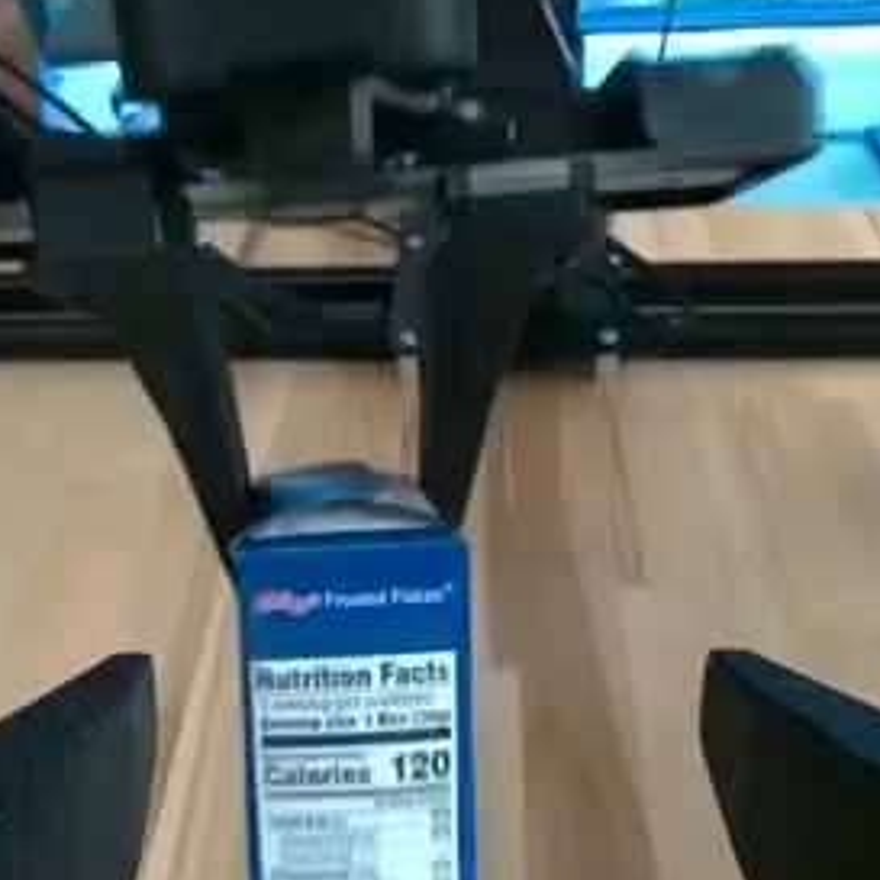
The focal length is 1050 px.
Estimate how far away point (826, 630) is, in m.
0.426
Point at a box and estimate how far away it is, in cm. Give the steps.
Location: (356, 594)
Endpoints: (250, 781), (472, 776)
Size in pixels = √((472 - 250)² + (781 - 776)²) = 222 px
Physical size ≈ 4.0 cm
Distance from the camera = focal length × physical size / size in pixels = 1050 × 4.0 / 222 = 18.9 cm
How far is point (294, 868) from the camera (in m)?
0.187
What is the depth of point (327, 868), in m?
0.187
